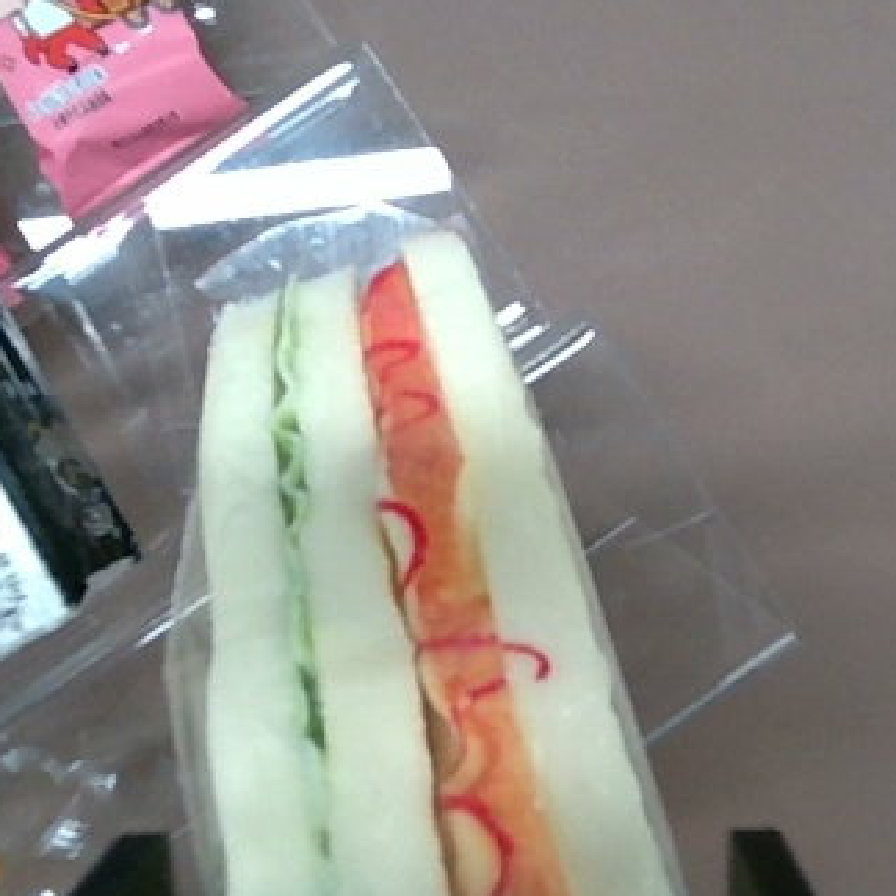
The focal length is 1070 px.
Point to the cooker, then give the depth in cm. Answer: not in view
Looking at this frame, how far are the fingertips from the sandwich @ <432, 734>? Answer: around 3 centimetres
